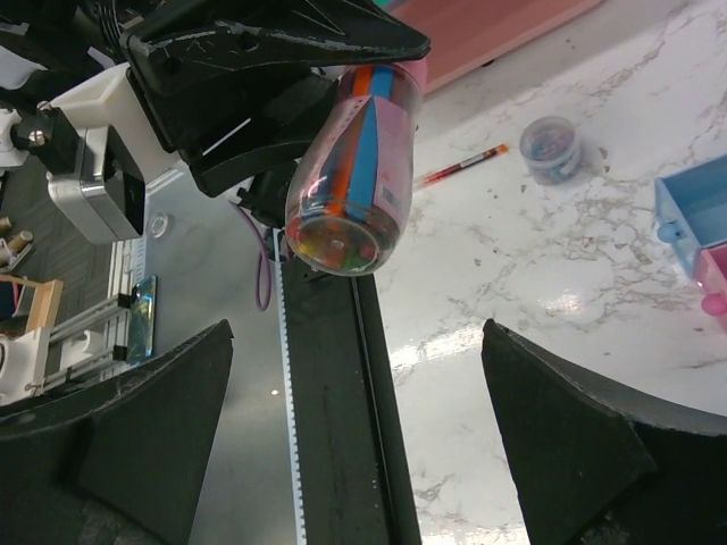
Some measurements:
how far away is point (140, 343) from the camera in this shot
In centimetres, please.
Looks like 81.9 centimetres.
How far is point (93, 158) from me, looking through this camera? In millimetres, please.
Point (93, 158) sits about 187 millimetres away.
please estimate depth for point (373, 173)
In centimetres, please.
Maybe 16.4 centimetres.
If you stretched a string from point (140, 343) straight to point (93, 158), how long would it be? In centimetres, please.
72.1 centimetres or so.
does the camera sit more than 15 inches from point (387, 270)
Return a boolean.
True
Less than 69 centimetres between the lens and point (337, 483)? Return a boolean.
True
